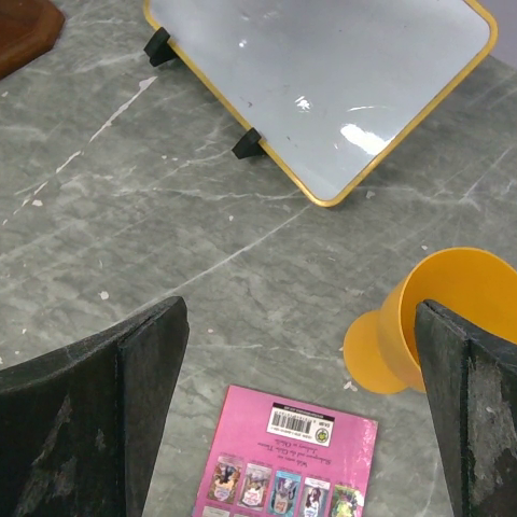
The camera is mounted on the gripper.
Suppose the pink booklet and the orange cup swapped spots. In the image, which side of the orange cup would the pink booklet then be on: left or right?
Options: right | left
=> right
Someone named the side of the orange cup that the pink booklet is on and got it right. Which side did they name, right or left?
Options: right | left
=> left
